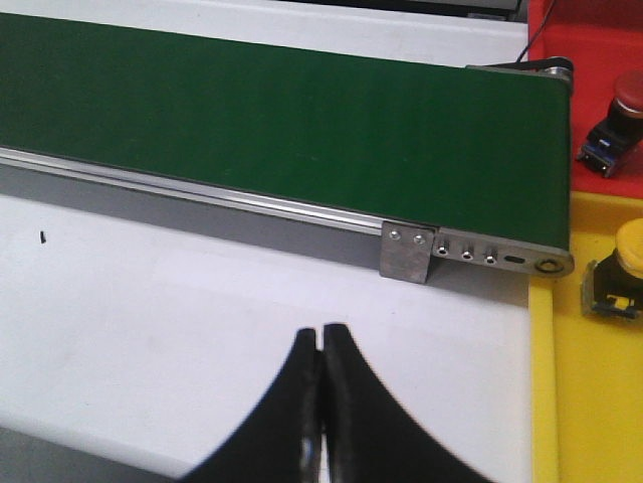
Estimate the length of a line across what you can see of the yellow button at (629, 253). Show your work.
True span: about 3.0 cm
Endpoints: (629, 221), (629, 273)
Apparent span = 273 - 221 = 52 px
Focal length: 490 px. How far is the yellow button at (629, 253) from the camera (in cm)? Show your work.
Depth = focal length * true span / apparent span = 490 * 3.0 / 52 = 28.3 cm
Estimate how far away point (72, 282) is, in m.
0.383
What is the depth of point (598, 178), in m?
0.394
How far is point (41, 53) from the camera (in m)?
0.429
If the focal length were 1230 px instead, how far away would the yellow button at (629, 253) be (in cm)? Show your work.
Depth = focal length * true span / apparent span = 1230 * 3.0 / 52 = 71.0 cm
